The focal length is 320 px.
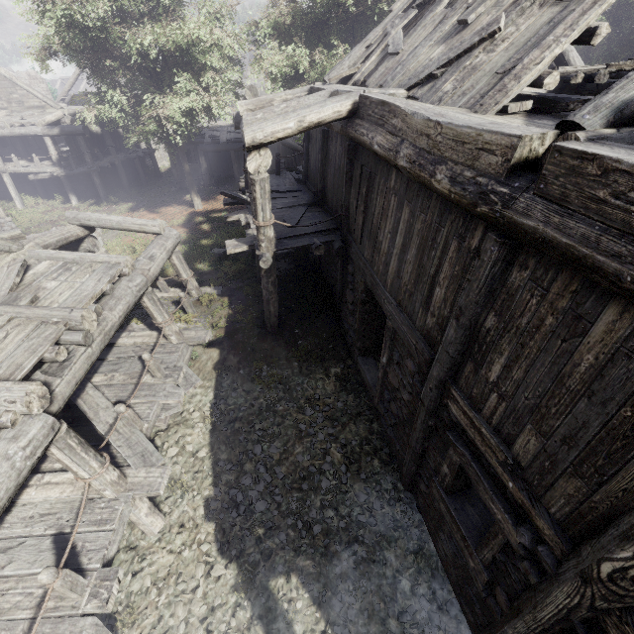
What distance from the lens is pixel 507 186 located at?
312 centimetres

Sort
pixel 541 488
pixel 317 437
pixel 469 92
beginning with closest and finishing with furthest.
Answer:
1. pixel 541 488
2. pixel 469 92
3. pixel 317 437

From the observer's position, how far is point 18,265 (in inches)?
253

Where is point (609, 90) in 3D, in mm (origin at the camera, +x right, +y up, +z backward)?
(2594, 2006, -2809)

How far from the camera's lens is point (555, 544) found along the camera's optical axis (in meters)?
3.09

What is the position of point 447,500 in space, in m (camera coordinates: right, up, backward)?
(1.98, -2.79, -4.82)

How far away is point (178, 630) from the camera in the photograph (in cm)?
557

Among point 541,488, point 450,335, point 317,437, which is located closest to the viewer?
point 541,488

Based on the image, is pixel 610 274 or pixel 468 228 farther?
pixel 468 228

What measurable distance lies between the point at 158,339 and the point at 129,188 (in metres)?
20.7

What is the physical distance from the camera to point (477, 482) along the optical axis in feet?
13.2

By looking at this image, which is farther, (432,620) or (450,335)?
(432,620)

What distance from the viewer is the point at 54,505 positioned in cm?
556

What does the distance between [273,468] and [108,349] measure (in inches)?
226

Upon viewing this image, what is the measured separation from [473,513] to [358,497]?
289 cm

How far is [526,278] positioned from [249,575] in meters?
6.96

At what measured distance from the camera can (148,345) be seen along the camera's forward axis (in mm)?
9078

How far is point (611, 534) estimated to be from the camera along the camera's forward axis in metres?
2.49

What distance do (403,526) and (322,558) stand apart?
5.78 feet

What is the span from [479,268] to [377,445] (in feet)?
18.5

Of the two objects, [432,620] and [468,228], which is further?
[432,620]

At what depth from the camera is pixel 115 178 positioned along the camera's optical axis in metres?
25.7

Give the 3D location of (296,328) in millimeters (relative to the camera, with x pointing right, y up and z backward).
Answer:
(-600, -337, -9367)
